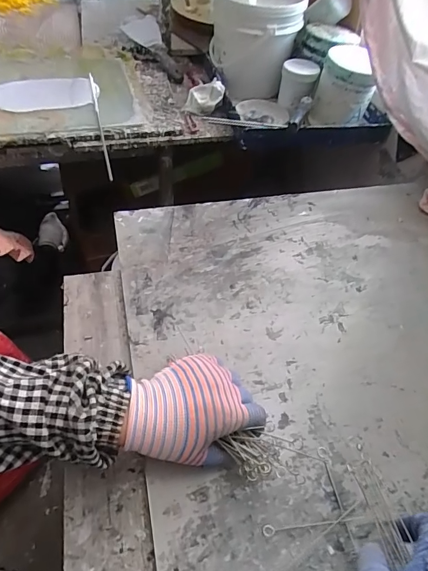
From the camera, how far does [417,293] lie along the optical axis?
1.776ft

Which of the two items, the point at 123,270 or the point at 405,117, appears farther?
the point at 405,117

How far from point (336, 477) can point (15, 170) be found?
143.8 cm

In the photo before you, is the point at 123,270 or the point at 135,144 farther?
the point at 135,144

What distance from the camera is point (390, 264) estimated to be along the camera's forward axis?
57.4cm

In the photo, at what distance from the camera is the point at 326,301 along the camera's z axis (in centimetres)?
52.8

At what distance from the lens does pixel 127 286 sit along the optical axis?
52.8cm

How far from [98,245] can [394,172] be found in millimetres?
734

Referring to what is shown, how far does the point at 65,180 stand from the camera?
3.062 ft

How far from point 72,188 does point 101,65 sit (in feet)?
0.944

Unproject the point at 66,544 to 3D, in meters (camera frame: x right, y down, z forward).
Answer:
(-0.134, 0.236, 0.357)

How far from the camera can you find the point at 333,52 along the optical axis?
28.65 inches

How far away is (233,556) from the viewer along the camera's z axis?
35.1cm

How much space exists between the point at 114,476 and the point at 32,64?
0.877 meters

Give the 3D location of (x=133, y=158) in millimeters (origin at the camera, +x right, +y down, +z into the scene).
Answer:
(-174, -275, 848)

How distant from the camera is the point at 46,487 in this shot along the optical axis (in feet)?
3.195

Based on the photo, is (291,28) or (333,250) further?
(291,28)

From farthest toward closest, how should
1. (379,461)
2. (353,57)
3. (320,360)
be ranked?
(353,57) → (320,360) → (379,461)

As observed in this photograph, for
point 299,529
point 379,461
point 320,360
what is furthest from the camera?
point 320,360

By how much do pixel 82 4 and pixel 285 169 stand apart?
73.5 centimetres

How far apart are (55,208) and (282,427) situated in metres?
1.302

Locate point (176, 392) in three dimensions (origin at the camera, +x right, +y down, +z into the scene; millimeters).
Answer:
(-34, 100, 365)

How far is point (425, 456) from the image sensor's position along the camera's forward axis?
411mm
